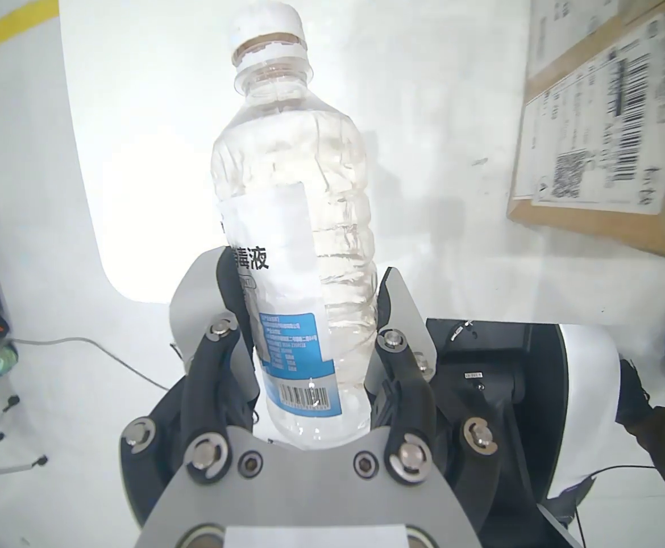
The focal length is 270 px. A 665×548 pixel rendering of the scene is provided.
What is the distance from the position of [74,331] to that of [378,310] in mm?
1582

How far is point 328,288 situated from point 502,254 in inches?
8.95

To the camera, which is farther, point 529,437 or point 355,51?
point 529,437

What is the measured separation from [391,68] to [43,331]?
174.8 cm

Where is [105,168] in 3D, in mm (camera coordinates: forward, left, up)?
(290, 267, 124)

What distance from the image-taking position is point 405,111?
0.793 feet

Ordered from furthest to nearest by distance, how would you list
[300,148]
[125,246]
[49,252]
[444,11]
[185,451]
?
[49,252]
[125,246]
[444,11]
[300,148]
[185,451]

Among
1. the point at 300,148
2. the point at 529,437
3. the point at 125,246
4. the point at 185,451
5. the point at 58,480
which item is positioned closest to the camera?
the point at 185,451

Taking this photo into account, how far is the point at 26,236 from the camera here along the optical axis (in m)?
1.023

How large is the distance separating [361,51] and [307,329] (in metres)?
0.256

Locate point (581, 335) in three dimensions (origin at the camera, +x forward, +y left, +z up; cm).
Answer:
(54.2, -49.2, -12.1)

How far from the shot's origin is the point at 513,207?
0.243 meters

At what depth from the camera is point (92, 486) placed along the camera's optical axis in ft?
4.448

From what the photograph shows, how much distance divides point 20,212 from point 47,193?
0.666ft

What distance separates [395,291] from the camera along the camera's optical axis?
11.5cm

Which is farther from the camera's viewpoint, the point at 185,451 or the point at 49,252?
the point at 49,252

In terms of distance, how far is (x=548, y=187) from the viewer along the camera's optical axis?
20.0 cm

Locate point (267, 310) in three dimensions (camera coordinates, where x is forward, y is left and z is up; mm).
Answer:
(101, 24, -14)

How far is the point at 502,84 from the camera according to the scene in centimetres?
22.6

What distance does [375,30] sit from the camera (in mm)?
228

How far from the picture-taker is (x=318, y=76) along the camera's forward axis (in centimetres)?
24.3

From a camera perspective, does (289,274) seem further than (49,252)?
No

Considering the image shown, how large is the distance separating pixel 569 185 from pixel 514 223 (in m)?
0.075
